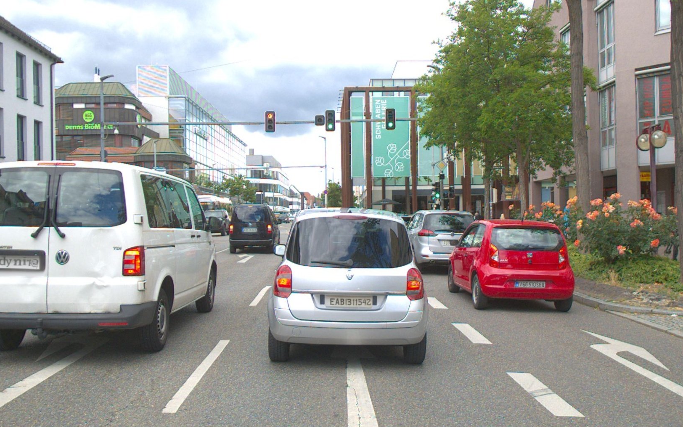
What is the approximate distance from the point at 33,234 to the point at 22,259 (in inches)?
10.6

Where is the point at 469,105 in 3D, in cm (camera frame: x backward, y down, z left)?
(-2384, -361, -452)

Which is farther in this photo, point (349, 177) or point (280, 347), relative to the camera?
point (349, 177)

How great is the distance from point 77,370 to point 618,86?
28.4 metres

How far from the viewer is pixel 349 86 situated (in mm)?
64708

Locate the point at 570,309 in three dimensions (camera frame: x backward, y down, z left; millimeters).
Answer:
(-11255, 1520, -3812)

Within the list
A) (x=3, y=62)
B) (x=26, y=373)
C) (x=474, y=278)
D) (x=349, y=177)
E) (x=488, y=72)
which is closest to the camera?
(x=26, y=373)

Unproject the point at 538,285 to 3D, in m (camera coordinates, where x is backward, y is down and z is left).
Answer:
(-10.98, 1.11, -3.20)

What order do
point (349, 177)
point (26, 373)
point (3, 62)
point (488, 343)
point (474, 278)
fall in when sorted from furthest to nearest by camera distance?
point (349, 177), point (3, 62), point (474, 278), point (488, 343), point (26, 373)

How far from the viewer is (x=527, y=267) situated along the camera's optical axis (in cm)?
1099

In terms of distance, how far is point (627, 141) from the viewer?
2963cm

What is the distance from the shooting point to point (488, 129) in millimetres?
22210

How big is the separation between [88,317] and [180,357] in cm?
113

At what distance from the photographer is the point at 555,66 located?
24.5m

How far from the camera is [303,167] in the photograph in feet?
214

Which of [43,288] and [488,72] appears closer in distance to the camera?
[43,288]

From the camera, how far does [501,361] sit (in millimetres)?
7164

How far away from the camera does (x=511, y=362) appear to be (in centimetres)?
726

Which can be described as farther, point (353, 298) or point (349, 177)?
point (349, 177)

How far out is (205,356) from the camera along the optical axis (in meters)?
7.28

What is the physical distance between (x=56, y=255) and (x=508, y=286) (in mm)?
7075

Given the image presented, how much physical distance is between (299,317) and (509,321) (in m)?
4.55

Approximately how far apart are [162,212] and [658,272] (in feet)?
35.4
